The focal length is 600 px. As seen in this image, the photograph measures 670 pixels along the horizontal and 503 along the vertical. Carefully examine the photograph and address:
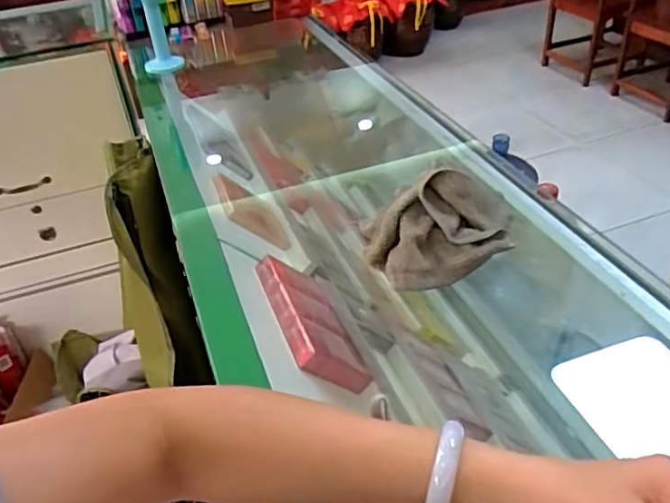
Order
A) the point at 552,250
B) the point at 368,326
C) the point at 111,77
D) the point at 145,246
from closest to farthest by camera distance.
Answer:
1. the point at 368,326
2. the point at 145,246
3. the point at 111,77
4. the point at 552,250

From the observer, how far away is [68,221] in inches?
51.42

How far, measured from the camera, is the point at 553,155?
8.908 feet

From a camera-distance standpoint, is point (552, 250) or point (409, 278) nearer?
point (409, 278)

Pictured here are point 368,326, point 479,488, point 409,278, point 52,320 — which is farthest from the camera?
point 52,320

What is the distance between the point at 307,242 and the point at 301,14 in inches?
22.79

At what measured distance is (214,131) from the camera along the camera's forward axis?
103.9cm

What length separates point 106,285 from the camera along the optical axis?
140.0 cm

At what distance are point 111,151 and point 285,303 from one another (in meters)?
0.455

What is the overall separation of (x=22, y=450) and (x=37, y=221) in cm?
112.2

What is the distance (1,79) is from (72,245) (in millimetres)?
376

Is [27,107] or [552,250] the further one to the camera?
[552,250]

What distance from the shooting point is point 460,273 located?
1.798 feet

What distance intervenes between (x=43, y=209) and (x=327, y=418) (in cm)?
114.3

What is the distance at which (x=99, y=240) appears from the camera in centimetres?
134.0

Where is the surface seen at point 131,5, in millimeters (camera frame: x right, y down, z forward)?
(-378, -457, 1091)

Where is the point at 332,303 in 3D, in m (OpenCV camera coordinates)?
(-0.003, 0.060, 0.697)

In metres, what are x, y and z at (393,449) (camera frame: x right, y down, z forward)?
(0.032, 0.110, 0.336)

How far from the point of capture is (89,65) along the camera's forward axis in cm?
115.4

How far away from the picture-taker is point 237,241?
0.702 metres

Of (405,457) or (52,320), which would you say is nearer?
(405,457)

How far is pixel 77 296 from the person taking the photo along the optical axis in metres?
1.398

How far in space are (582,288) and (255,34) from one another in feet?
3.392
